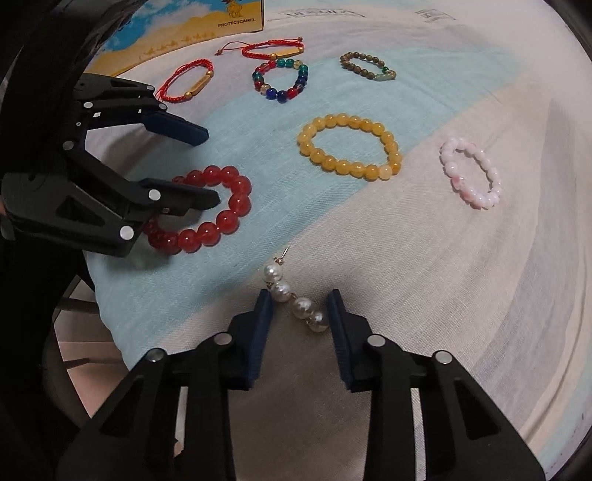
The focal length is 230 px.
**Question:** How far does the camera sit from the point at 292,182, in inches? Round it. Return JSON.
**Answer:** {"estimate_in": 6}

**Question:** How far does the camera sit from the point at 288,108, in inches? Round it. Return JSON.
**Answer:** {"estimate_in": 6}

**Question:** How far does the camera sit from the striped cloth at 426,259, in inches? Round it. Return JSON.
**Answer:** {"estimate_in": 5}

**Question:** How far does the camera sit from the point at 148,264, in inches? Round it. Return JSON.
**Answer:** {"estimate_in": 5}

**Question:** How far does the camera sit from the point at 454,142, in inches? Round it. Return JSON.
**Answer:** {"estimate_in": 6}

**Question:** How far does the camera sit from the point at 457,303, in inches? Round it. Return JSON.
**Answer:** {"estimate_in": 5}

